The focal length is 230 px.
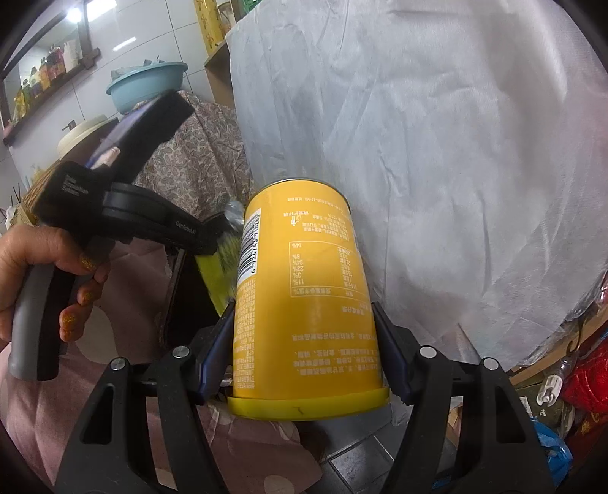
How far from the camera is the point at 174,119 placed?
0.119 meters

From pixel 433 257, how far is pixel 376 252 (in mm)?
65

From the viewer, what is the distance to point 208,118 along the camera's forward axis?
0.670 m

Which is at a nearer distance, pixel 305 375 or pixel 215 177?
pixel 305 375

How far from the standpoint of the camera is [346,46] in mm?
151

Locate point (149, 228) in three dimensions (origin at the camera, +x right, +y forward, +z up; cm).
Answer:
(-8.1, 10.2, 0.9)

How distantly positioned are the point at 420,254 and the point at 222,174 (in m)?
0.788

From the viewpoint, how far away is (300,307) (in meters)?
0.080

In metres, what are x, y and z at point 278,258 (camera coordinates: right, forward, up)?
(-0.010, 0.093, -0.005)

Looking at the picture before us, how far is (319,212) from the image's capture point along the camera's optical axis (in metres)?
0.109

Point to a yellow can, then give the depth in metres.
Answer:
(304, 289), 0.084 metres

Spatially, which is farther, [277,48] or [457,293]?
[277,48]

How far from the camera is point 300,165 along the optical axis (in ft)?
1.050

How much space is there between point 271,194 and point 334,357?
0.082 meters

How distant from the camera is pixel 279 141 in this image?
0.399 m

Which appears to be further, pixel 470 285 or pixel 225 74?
pixel 225 74

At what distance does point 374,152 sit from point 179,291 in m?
0.314

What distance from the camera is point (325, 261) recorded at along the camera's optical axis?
9.3 cm
